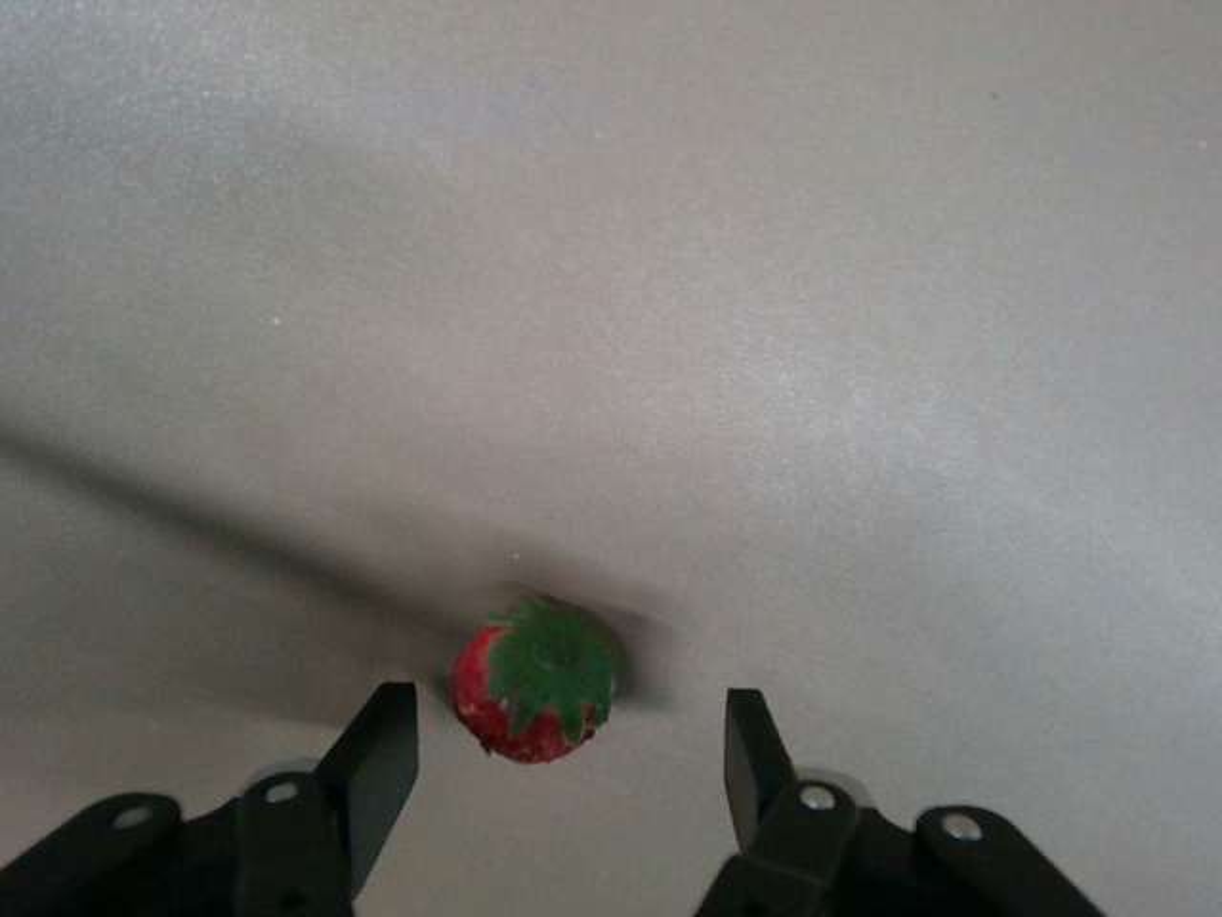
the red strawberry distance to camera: 14.1 cm
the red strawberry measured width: 3.1 cm
